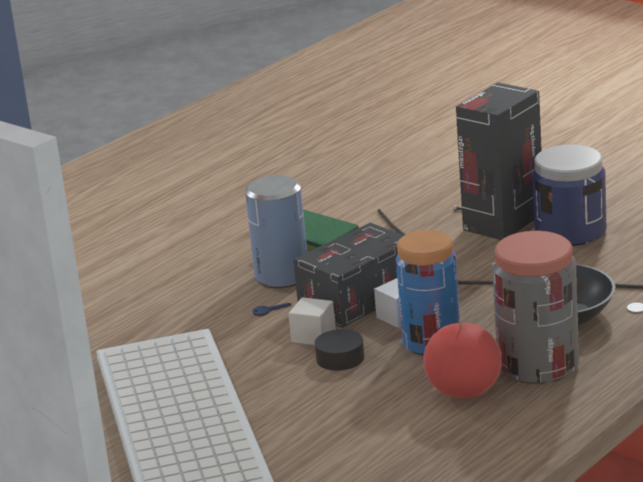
In this image, the depth of the cylinder at x=339, y=349 is roughly 6.7 feet.
The depth at the key at x=266, y=309 is 7.2 feet.
Between the jar at x=536, y=307 and point x=38, y=282, the one closer to the camera is point x=38, y=282.
Looking at point x=536, y=43 and the can at x=276, y=229, what sits nearer the lens is the can at x=276, y=229.
Seen from the camera, point x=625, y=12 lies at a depth of 9.8 feet.
